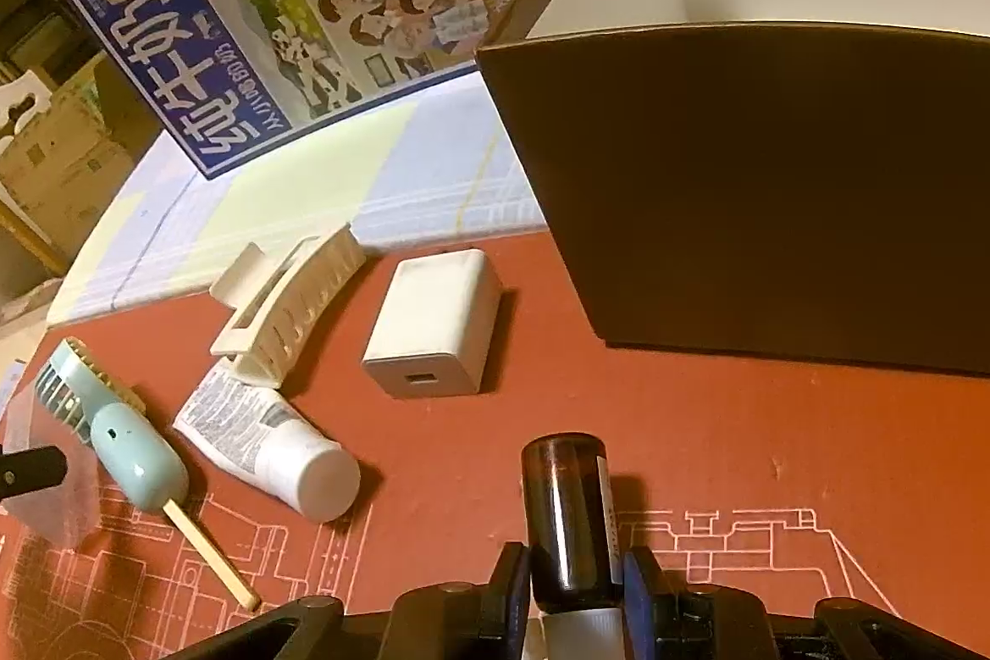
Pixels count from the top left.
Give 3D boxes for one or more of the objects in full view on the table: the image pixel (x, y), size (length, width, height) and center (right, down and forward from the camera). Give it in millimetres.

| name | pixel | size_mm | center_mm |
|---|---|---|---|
| white power adapter | [432, 333] | [52, 41, 23] | [-20, 0, 242] |

